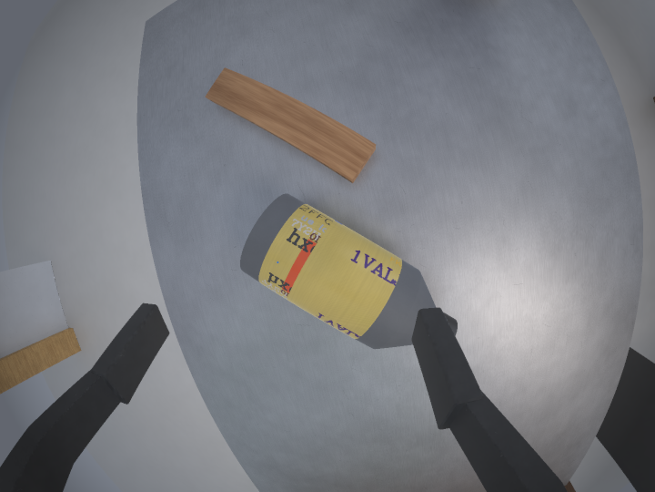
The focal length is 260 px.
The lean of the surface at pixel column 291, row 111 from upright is 90°.
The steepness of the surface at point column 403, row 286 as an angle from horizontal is 42°.
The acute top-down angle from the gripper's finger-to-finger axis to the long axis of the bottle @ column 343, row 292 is 30°.
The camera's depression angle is 78°.
